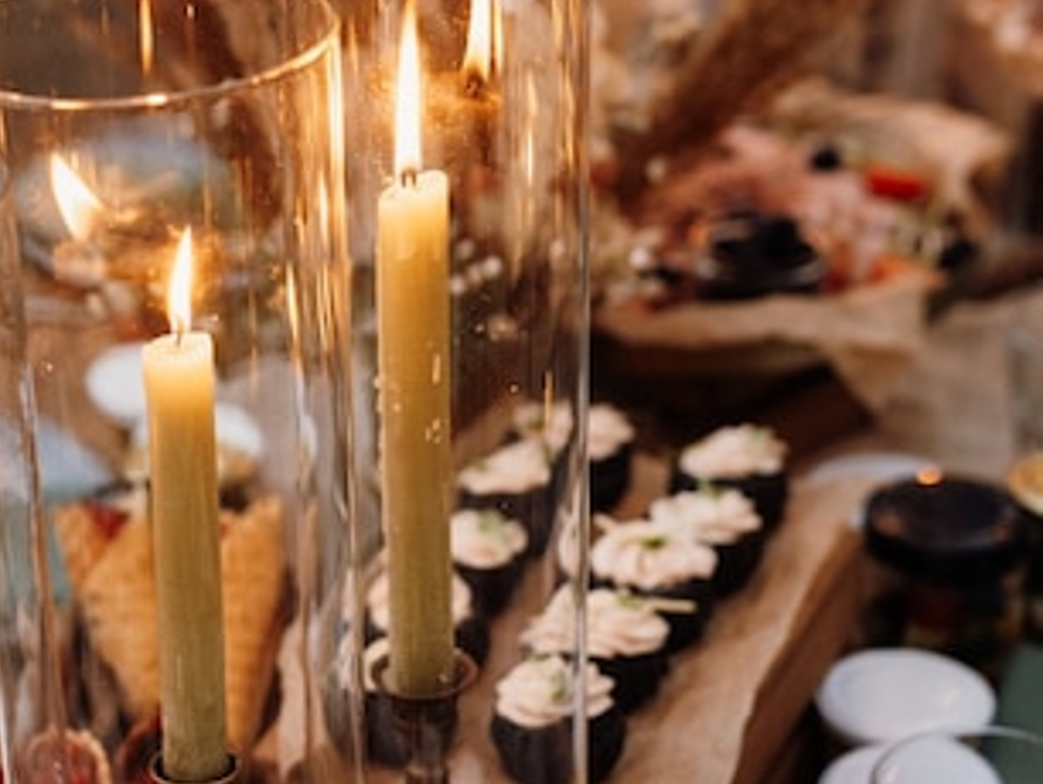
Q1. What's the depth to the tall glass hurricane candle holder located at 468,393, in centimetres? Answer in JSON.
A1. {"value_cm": 136.3}

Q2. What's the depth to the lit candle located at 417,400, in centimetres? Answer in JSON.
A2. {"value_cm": 132.9}

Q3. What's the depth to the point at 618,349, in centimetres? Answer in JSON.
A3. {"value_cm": 176.3}

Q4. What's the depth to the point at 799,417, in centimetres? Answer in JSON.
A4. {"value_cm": 179.1}

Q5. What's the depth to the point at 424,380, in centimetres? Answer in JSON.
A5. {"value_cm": 132.6}

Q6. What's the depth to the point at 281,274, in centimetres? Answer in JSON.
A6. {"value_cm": 124.2}

